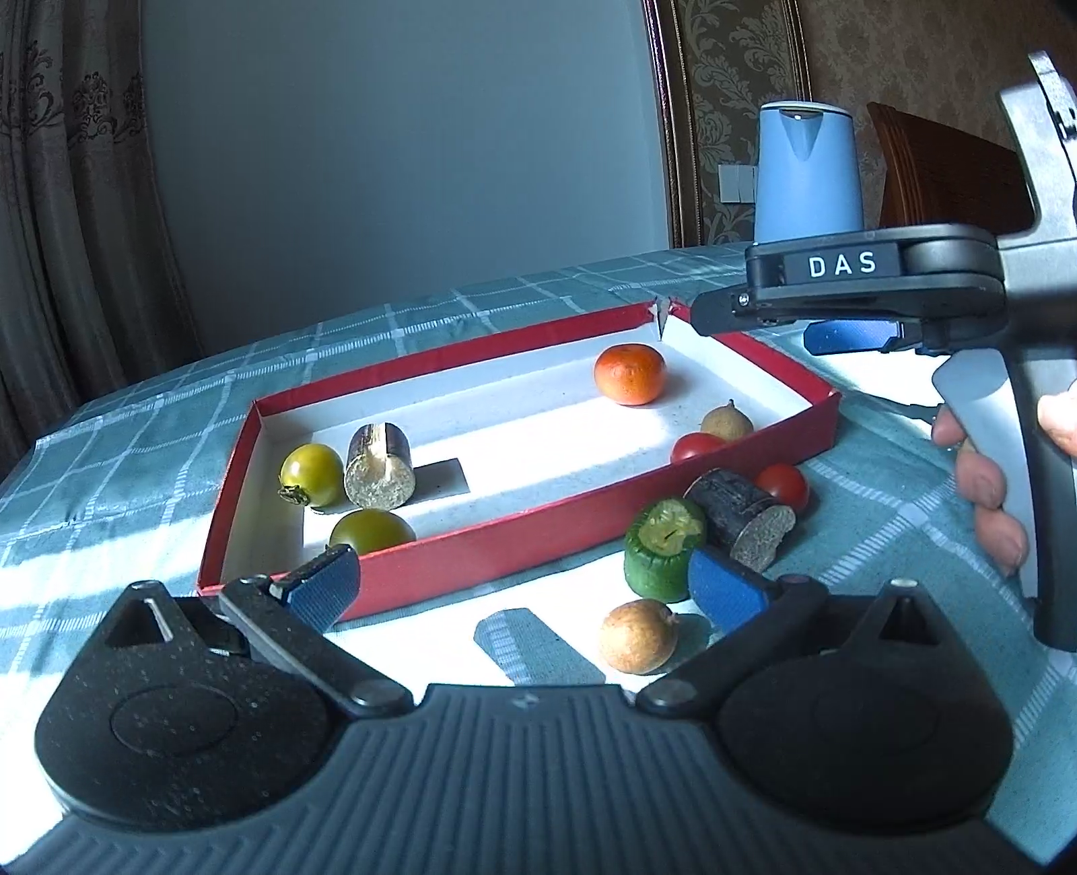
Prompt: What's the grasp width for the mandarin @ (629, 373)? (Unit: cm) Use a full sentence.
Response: For the mandarin @ (629, 373), the width is 4.6 cm.

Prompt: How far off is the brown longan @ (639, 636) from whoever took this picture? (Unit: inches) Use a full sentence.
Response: The brown longan @ (639, 636) appears at a camera distance of 5.5 in.

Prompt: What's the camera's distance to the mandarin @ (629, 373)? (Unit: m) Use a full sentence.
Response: The depth of the mandarin @ (629, 373) is 0.296 m.

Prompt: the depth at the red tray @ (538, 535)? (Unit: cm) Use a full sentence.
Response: The distance between the lens and the red tray @ (538, 535) is 19.0 cm.

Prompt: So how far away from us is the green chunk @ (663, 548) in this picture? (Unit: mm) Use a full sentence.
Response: Relative to the camera, the green chunk @ (663, 548) sits at a depth of 170 mm.

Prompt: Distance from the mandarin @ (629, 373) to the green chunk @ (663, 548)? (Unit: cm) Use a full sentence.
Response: The distance of the green chunk @ (663, 548) from the mandarin @ (629, 373) is about 14.7 cm.

